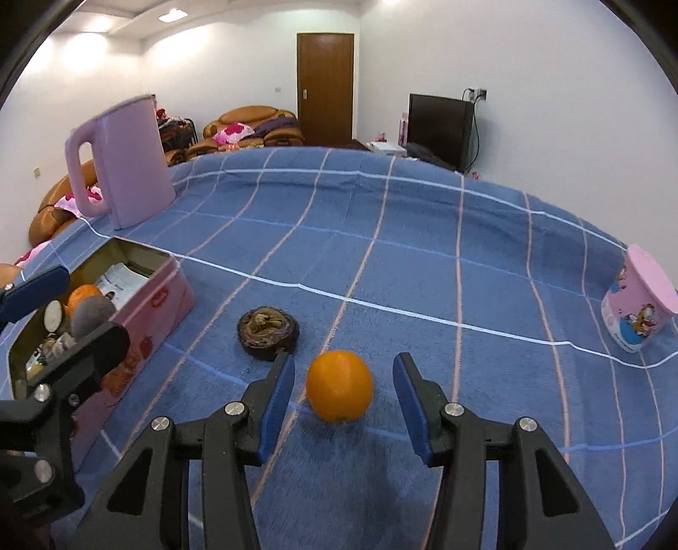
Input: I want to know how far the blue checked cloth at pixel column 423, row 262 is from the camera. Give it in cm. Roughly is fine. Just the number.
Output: 24
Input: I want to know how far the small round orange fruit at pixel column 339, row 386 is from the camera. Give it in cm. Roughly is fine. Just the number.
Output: 12
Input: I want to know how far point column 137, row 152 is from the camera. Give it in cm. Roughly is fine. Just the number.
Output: 27
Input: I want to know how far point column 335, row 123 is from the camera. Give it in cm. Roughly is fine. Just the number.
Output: 356
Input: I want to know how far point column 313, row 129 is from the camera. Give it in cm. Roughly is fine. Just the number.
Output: 356
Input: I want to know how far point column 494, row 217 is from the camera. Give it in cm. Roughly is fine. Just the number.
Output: 25
